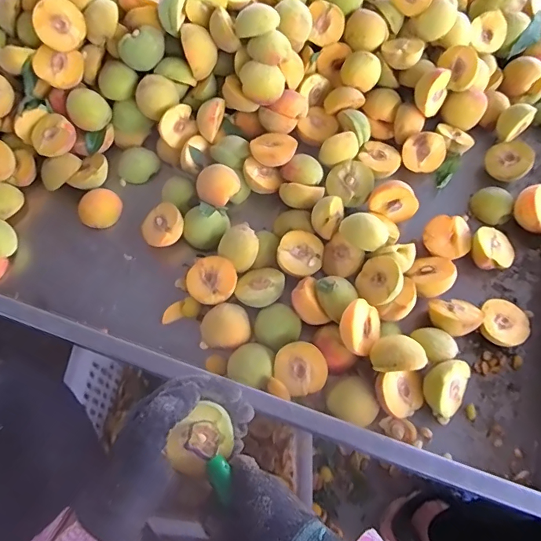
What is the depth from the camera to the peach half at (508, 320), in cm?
55.7
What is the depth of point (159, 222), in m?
0.597
